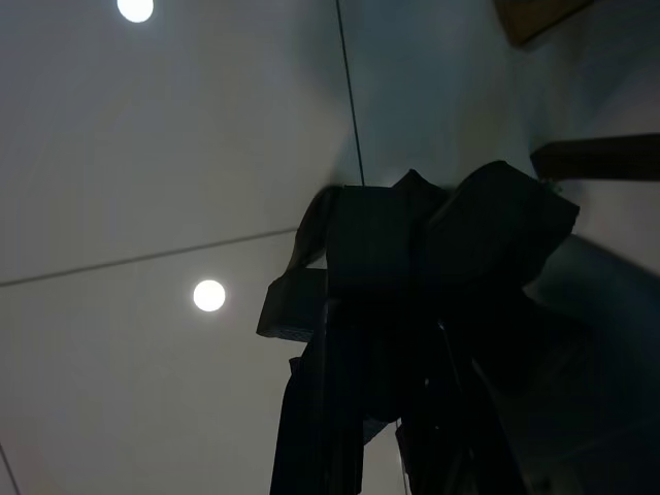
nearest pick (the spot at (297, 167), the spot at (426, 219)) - The spot at (426, 219)
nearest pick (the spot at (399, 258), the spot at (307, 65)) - The spot at (399, 258)
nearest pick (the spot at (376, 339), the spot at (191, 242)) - The spot at (376, 339)
